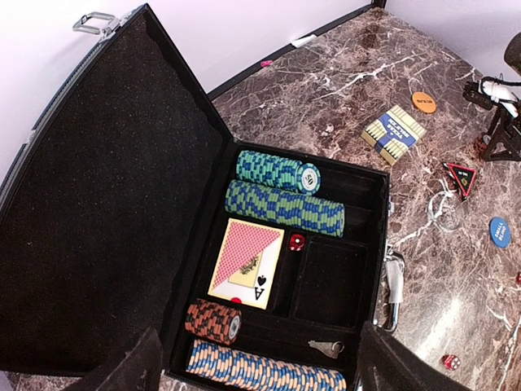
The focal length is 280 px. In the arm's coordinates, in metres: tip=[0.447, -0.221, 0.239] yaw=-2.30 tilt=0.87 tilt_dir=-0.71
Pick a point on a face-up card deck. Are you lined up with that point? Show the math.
Face-up card deck: at (250, 248)
Spot straight below the gripper: (263, 330)
Error right in the picture ≈ -0.013 m
Error up in the picture ≈ 0.092 m
Picture right, in the arm's axes = (cos(yaw), sin(yaw)) = (cos(-2.30), sin(-2.30)) = (-0.666, -0.746)
Picture up, in the arm's axes = (-sin(yaw), cos(yaw)) = (0.746, -0.666)
Move = error right * picture right + error up * picture up = -0.013 * (-0.666, -0.746) + 0.092 * (0.746, -0.666) = (0.077, -0.052) m
Goal = tip + move = (0.447, -0.221) + (0.077, -0.052) = (0.524, -0.273) m
Distance to move = sqrt(0.077^2 + (-0.052)^2) = 0.093 m
Lined up (within 0.02 m)? 0.093 >= 0.02, so no
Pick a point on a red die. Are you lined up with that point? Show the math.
Red die: at (297, 240)
Spot straight below the gripper: (263, 330)
Error right in the picture ≈ 0.040 m
Error up in the picture ≈ 0.100 m
Picture right, in the arm's axes = (cos(yaw), sin(yaw)) = (cos(-2.30), sin(-2.30)) = (-0.666, -0.746)
Picture up, in the arm's axes = (-sin(yaw), cos(yaw)) = (0.746, -0.666)
Move = error right * picture right + error up * picture up = 0.040 * (-0.666, -0.746) + 0.100 * (0.746, -0.666) = (0.048, -0.096) m
Goal = tip + move = (0.447, -0.221) + (0.048, -0.096) = (0.495, -0.317) m
Distance to move = sqrt(0.048^2 + (-0.096)^2) = 0.107 m
Lined up (within 0.02 m)? 0.107 >= 0.02, so no
